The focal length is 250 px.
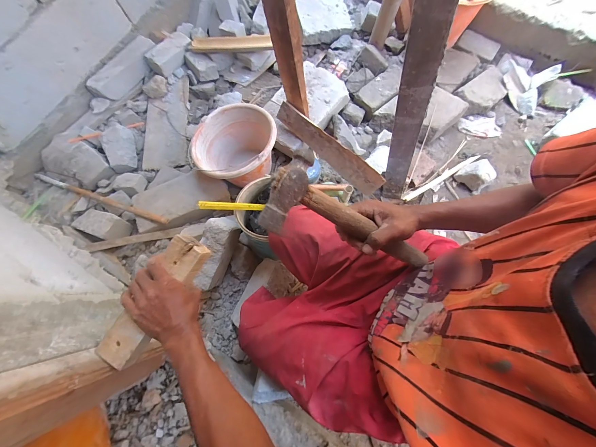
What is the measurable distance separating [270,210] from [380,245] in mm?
165

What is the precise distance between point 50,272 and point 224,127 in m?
0.59

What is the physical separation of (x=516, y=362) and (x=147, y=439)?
835 mm

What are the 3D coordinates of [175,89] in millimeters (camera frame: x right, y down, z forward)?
(-468, -511, 970)

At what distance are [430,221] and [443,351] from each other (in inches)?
7.44

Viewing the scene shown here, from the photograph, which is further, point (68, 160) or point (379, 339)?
point (68, 160)

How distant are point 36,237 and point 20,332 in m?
0.47

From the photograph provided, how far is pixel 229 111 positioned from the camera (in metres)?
0.79

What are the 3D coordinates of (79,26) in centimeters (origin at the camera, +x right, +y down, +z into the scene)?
(-68.2, -61.7, 79.4)

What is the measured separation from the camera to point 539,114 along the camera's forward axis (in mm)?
914

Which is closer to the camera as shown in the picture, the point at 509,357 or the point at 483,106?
the point at 509,357

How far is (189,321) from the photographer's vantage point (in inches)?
14.92

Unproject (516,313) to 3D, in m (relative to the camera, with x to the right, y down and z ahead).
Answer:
(0.166, 0.068, 0.194)

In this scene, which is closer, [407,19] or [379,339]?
[379,339]

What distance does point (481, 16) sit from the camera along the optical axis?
0.88 m

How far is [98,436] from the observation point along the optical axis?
1.877 ft

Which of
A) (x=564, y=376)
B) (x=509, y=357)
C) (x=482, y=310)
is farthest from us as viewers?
(x=482, y=310)

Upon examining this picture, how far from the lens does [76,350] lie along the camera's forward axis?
378 millimetres

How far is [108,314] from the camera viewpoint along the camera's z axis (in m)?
0.51

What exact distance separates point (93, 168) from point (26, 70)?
30.3cm

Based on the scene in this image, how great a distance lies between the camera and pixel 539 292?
0.18 metres

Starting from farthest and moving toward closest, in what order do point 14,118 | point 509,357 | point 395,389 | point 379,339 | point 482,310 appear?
point 14,118 > point 379,339 > point 395,389 > point 482,310 > point 509,357

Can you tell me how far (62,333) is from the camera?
38.9 cm
